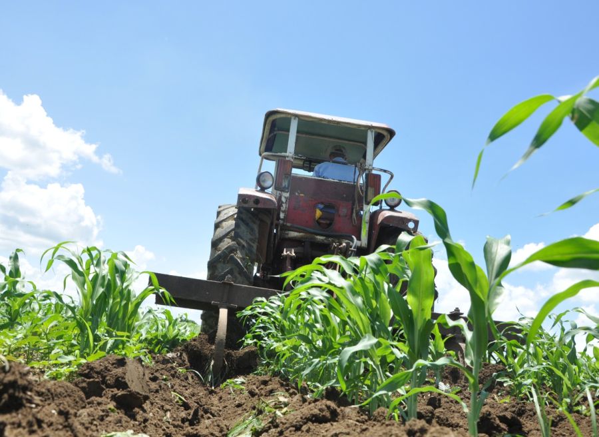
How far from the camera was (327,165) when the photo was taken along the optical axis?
198 inches

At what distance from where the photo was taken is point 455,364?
1098 mm

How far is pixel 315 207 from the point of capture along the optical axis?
4.70 m

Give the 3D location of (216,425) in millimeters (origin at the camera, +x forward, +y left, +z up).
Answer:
(1705, 293, -730)

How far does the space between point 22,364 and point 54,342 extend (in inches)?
30.3

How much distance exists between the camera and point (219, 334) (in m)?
2.82

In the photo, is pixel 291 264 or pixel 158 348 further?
pixel 291 264

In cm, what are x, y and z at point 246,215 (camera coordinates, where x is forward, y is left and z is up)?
(433, 47, 3)

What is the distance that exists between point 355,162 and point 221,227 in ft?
7.37

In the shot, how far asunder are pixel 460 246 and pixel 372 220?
364 cm

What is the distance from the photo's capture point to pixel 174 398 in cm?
197

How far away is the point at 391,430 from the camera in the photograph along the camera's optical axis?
105 centimetres

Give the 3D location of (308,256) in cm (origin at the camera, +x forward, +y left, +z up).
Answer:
(460, -9, -36)

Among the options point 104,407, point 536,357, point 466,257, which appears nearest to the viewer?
point 466,257

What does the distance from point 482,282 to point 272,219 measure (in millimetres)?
3482

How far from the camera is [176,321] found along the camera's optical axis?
3.34 meters

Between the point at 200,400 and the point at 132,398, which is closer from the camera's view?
the point at 132,398

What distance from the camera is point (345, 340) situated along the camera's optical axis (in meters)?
1.66

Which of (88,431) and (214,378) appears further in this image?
(214,378)

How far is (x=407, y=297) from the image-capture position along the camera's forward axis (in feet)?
4.44

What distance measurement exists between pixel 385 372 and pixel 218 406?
812 millimetres

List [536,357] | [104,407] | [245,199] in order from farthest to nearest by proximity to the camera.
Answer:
[245,199] → [536,357] → [104,407]

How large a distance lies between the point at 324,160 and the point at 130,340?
3.98 metres
